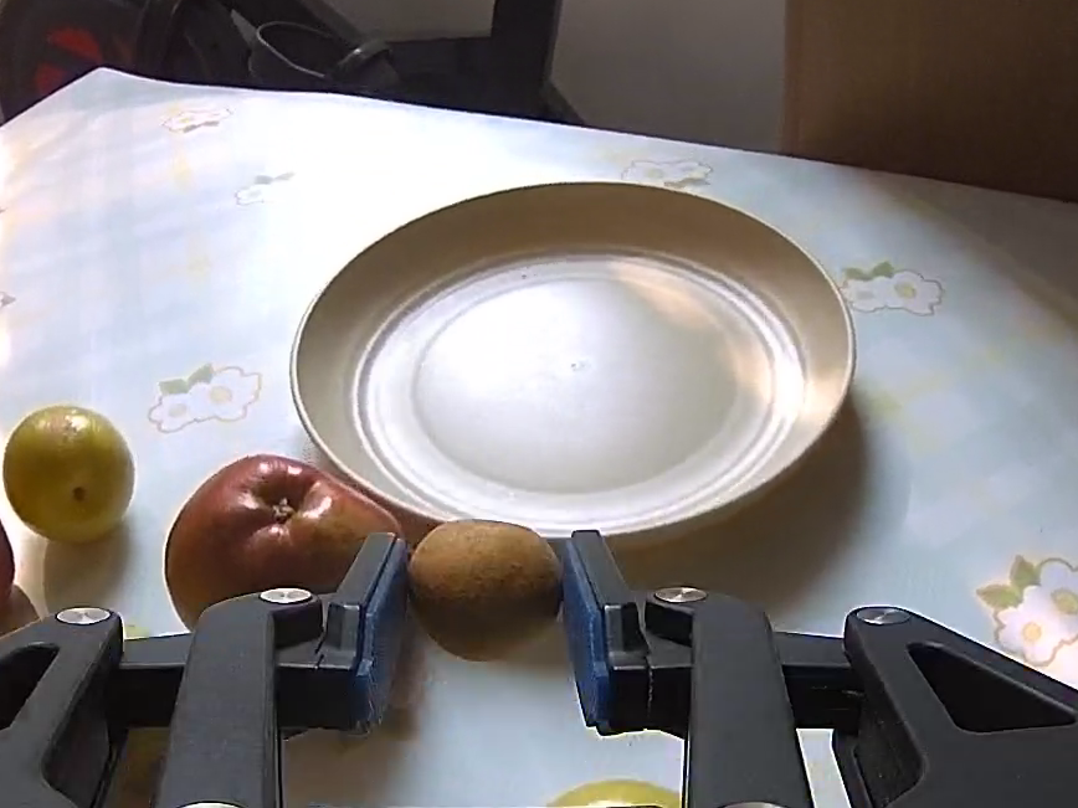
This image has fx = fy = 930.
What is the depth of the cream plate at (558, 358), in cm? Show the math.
True size ≈ 19.2 cm
Edges: (302, 325), (847, 390)
Size in the image = sqrt((847 - 302)^2 + (390 - 325)^2) = 549 px
Distance from the camera = focal length * true size / size in the image = 930 * 19.2 / 549 = 32.5 cm
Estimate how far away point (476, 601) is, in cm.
12.6
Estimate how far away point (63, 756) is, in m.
0.067
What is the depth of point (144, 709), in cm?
8.7
